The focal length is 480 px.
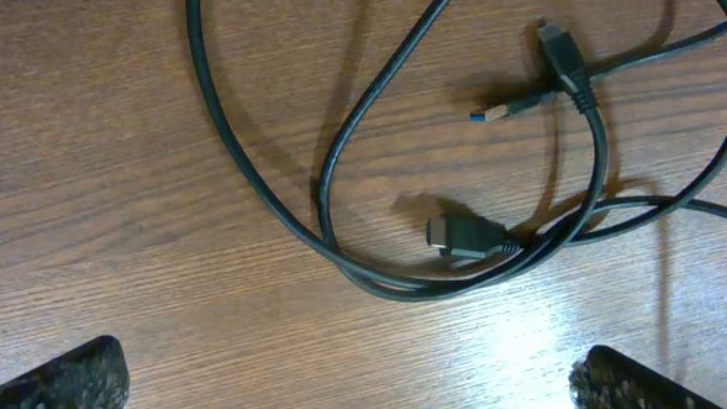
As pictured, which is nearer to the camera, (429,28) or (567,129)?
(429,28)

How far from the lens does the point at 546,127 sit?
23.7 centimetres

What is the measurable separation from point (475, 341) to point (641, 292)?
10.2 cm

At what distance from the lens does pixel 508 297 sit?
0.821 ft

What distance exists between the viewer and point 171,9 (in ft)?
0.636

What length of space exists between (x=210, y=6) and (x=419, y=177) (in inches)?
4.68

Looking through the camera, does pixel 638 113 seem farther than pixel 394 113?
Yes

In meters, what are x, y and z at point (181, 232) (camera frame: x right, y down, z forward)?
(-0.081, 0.013, 0.211)

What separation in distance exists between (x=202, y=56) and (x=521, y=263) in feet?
0.584

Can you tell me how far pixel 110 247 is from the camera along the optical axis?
20.6cm

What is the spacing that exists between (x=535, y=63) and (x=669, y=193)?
109mm

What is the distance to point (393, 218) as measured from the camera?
0.229 meters

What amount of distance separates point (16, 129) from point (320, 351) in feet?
0.538

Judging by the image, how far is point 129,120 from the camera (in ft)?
0.651

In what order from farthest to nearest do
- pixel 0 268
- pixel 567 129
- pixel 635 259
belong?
pixel 635 259 > pixel 567 129 > pixel 0 268

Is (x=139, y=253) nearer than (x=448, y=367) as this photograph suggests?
Yes

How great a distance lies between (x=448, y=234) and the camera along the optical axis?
22.0 centimetres

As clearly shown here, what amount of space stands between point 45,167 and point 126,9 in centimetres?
7.3

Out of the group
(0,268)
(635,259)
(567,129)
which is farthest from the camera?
(635,259)

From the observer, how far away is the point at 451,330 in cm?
24.7

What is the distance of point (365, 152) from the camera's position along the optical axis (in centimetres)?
22.1

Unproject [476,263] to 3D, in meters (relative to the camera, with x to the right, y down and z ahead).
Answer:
(0.058, 0.030, 0.242)

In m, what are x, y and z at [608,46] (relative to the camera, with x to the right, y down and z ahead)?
(0.122, -0.079, 0.235)
